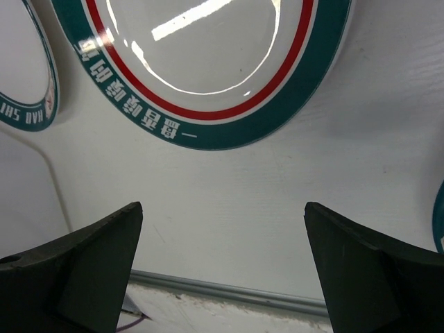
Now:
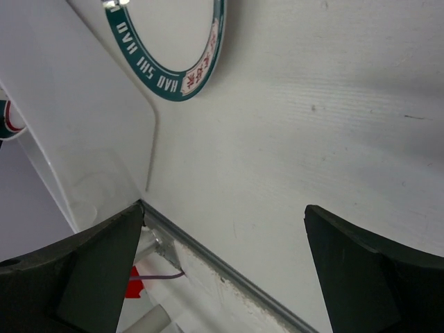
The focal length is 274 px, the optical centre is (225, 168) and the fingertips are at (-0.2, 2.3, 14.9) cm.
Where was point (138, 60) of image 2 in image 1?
[0, 108]
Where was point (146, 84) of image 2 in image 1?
[16, 126]
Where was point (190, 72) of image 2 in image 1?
[47, 96]
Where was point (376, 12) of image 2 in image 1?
out of view
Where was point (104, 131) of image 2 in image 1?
out of view
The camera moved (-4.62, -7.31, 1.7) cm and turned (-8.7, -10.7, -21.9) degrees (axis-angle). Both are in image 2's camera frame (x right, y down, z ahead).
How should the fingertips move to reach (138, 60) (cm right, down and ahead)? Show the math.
Same point in image 1: (0, 108)
Lens distortion: small
Corrected for the turn = (0, 108) rotated by (8.7, 10.7, 21.9) degrees = (105, 5)
Parallax in y = 5 - 60 = -55 px
Pixels from centre = 5 - 168 = -163 px
Depth = (focal length * move down - pixels from centre * move ahead) / parallax = (274 * (-7.31) - (-163) * 1.7) / (-55) = (-2002.94 - (-277.1)) / (-55) = -1725.84 / (-55) = 31.4 cm
Right of the camera = (x - centre x) * depth / focal length = (138 - 225) * 31.4 / 274 = -10.0 cm
Down from the camera = (y - centre y) * depth / focal length = (60 - 168) * 31.4 / 274 = -12.4 cm
Offset = (right, down, depth) - fingertips = (-10.0, -12.4, 31.4) - (-0.2, 2.3, 14.9) = (-9.8, -14.7, 16.5) cm
If I closed now, would that point be between the fingertips? no
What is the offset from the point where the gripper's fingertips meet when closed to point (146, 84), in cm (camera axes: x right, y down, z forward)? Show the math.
Same point in image 1: (16, 126)
Lens distortion: small
Corrected for the turn = (16, 126) rotated by (8.7, 10.7, 21.9) degrees = (113, 27)
Parallax in y = 27 - 84 = -57 px
Pixels from centre = 27 - 168 = -141 px
Depth = (focal length * move down - pixels from centre * move ahead) / parallax = (274 * (-7.31) - (-141) * 1.7) / (-57) = (-2002.94 - (-239.7)) / (-57) = -1763.24 / (-57) = 30.9 cm
Right of the camera = (x - centre x) * depth / focal length = (146 - 225) * 30.9 / 274 = -8.9 cm
Down from the camera = (y - centre y) * depth / focal length = (84 - 168) * 30.9 / 274 = -9.5 cm
Offset = (right, down, depth) - fingertips = (-8.9, -9.5, 30.9) - (-0.2, 2.3, 14.9) = (-8.7, -11.8, 16.0) cm
If I closed now, would that point be between the fingertips? no
